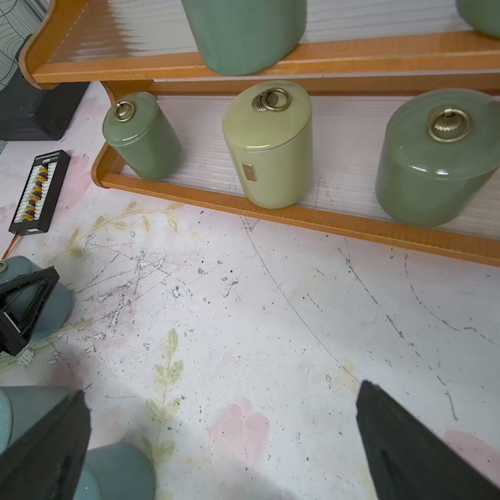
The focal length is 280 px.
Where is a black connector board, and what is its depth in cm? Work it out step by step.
Location: (34, 212)
Opposite edges: (27, 233), (56, 151)
Apparent size = √((56 - 27)² + (233 - 151)²) = 87 px
Physical size ≈ 14.5 cm
Distance from the camera = focal length × physical size / apparent size = 280 × 14.5 / 87 = 46.7 cm
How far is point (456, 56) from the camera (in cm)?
14.6
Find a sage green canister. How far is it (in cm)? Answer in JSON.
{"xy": [451, 132], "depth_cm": 18.4}
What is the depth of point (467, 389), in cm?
21.6
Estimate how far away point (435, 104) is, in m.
0.195
